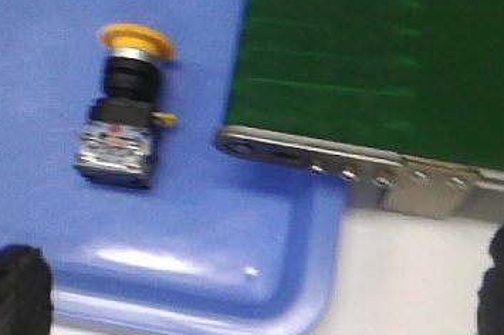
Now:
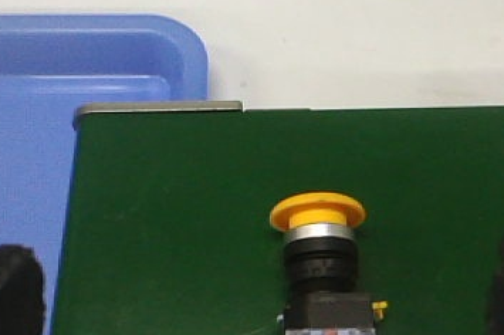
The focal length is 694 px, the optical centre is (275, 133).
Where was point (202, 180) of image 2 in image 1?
out of view
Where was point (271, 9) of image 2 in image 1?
out of view
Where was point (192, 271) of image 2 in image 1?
[367, 4]
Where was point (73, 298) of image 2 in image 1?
[260, 9]
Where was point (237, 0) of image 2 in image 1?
out of view
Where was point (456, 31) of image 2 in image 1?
out of view
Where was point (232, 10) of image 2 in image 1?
out of view
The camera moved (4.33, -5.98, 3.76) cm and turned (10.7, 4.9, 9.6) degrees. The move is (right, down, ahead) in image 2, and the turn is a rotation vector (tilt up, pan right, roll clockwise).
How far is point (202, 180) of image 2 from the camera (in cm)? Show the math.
Same point in image 1: out of view, so can't triangulate
Estimated depth ≈ 31.0 cm
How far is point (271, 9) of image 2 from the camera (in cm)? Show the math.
Same point in image 1: out of view, so can't triangulate
Estimated depth ≈ 45.9 cm
